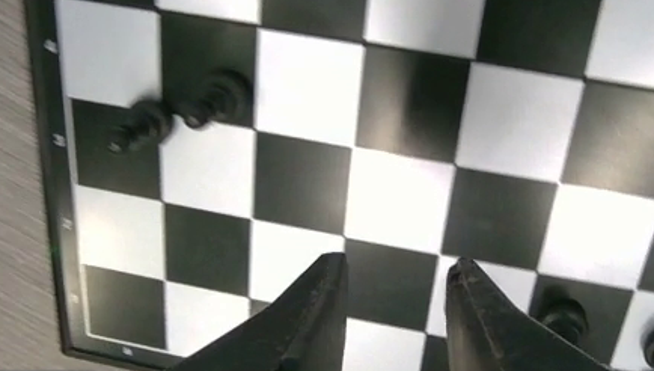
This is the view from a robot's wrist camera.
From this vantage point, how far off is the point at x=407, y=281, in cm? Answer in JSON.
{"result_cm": 21.5}
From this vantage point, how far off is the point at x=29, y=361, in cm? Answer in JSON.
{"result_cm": 29.9}
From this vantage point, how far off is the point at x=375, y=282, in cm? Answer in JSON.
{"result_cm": 21.8}
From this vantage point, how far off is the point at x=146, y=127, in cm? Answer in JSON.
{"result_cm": 20.7}
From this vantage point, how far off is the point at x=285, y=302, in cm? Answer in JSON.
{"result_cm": 11.0}
